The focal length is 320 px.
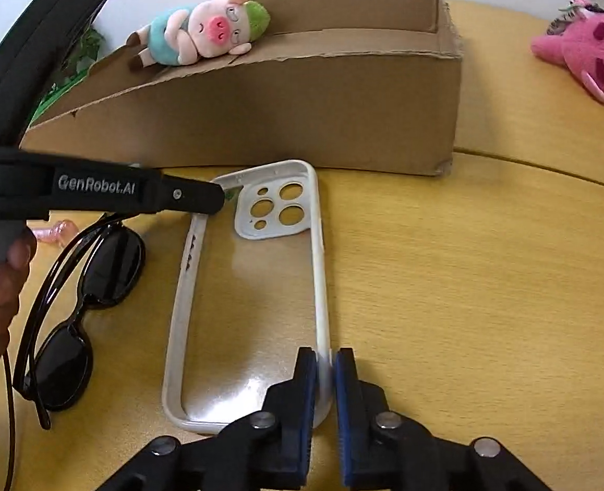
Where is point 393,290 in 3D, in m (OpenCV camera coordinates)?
(0.042, 0.020, 0.141)

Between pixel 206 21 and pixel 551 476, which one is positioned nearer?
pixel 551 476

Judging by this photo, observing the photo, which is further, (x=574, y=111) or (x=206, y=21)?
(x=206, y=21)

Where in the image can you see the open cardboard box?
(323, 120)

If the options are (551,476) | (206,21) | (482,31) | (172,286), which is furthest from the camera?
(482,31)

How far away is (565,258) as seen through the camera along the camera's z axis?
13.0 cm

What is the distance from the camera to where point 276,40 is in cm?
38.9

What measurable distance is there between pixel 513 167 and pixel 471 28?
405mm

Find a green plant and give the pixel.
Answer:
(73, 63)

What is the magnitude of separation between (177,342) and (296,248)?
0.254ft

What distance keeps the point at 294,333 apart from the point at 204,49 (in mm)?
394

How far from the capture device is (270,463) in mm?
65

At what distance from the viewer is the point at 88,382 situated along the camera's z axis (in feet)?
0.457

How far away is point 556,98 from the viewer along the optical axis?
0.759 ft

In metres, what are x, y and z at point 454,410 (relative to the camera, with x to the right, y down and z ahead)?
(0.060, 0.064, 0.103)

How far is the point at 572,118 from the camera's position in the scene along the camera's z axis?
20.7 centimetres

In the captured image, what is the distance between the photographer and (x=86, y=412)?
0.419 feet

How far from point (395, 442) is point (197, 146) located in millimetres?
214

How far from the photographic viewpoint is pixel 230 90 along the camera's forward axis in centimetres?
16.5
